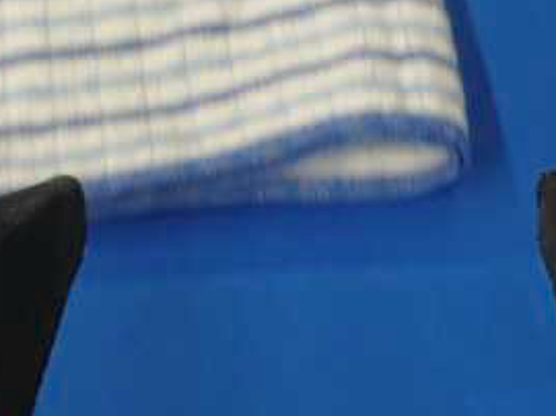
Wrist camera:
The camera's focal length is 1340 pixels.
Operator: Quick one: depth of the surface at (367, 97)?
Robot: Its depth is about 35.8 centimeters.
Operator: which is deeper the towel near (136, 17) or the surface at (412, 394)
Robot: Farther: the towel near (136, 17)
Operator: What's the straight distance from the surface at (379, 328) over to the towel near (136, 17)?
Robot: 12.2 centimeters
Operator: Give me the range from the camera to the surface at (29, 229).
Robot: Roughly 13.5 centimeters from the viewpoint.
